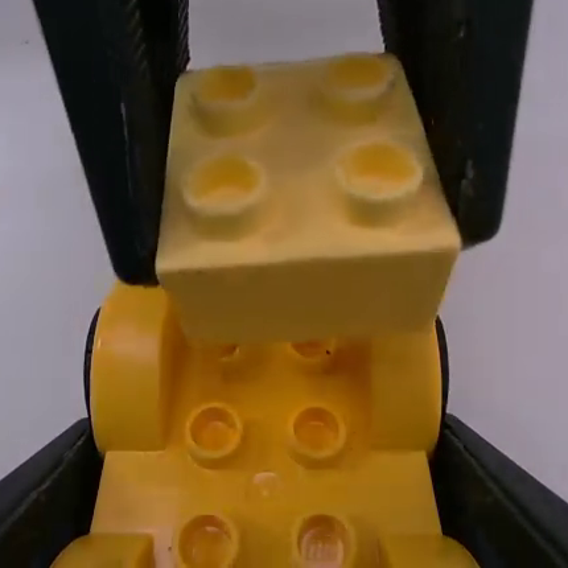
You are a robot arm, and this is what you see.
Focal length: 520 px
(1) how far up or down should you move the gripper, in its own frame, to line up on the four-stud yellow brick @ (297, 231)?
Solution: 51mm up
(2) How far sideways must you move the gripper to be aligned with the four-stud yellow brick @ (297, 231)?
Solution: 3mm to the right
